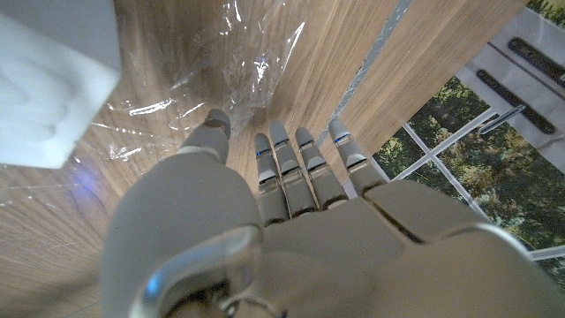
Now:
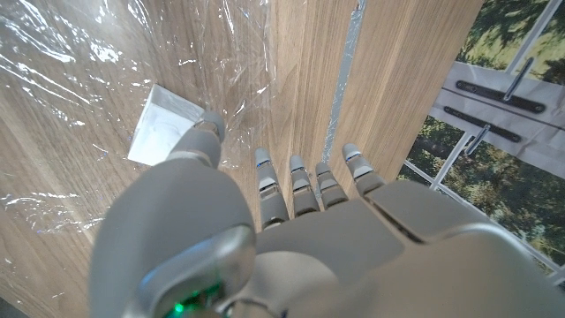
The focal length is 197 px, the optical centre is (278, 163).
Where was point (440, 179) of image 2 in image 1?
[436, 152]
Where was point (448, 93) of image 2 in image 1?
[493, 51]
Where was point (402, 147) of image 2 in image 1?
[411, 110]
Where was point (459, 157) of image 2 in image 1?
[469, 134]
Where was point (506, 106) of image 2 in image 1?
[558, 88]
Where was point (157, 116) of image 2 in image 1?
out of view
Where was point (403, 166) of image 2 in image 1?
[401, 129]
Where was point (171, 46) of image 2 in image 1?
out of view
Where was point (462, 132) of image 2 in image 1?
[486, 106]
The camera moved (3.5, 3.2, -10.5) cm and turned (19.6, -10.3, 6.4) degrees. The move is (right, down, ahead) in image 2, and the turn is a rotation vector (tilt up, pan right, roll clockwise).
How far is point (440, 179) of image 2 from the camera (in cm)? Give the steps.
Match in image 1: (436, 152)
Lens distortion: small
Corrected for the turn = (436, 152) rotated by (-19.6, 10.3, -6.4) degrees = (512, 201)
Disparity in x = 512 - 440 = 72 px
Pixels from centre = 512 - 278 = 234 px
Depth = (focal length * move right - pixels from centre * move ahead) / disparity = (197 * 3.5 - 234 * (-10.5)) / 72 = (689.5 - (-2457)) / 72 = 3146.5 / 72 = 43.7 cm
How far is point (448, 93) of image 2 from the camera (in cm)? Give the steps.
Match in image 1: (493, 51)
Lens distortion: small, but non-square pixels can throw off triangulation
Estimated depth: about 39.2 cm
